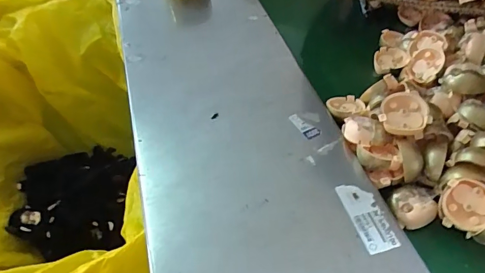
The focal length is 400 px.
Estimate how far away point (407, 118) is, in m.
0.43
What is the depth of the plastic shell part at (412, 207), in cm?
41.9
